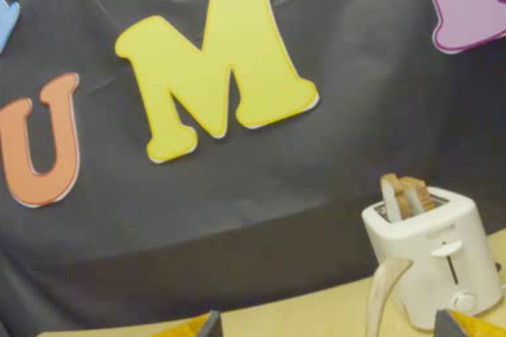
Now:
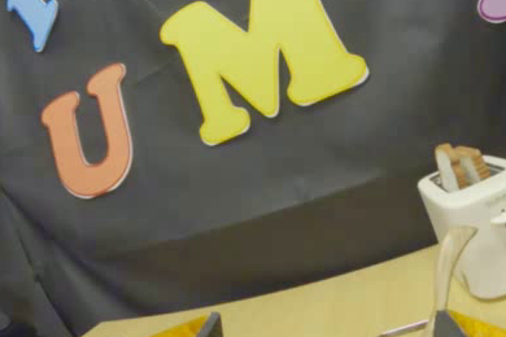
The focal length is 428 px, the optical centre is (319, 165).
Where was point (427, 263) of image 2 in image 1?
[360, 295]
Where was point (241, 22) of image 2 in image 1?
[196, 40]
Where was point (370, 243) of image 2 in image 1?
[310, 268]
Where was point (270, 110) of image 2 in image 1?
[218, 131]
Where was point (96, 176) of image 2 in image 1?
[42, 186]
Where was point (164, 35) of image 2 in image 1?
[118, 48]
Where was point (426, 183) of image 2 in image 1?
[370, 212]
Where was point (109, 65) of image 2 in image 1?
[64, 74]
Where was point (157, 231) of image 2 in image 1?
[99, 246]
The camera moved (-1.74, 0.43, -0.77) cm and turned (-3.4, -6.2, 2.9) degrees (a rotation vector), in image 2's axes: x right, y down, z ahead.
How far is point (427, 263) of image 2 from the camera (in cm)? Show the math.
Same point in image 1: (360, 295)
Lens distortion: too large to triangulate
Depth: about 67.3 cm
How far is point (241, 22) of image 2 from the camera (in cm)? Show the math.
Same point in image 1: (196, 40)
Lens distortion: too large to triangulate
Depth: about 75.8 cm
